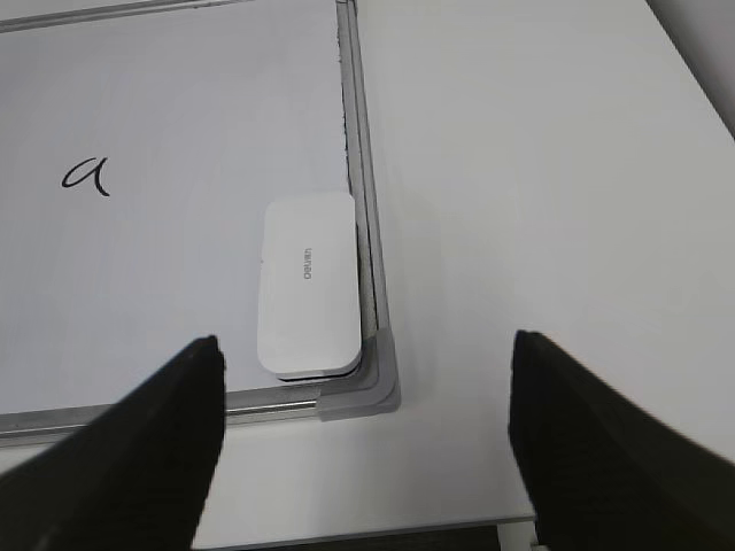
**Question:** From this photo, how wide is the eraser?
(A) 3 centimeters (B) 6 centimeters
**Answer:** (B)

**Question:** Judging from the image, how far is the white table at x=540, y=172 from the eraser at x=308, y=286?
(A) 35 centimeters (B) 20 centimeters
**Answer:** (B)

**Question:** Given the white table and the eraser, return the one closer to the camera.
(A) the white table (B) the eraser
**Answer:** (B)

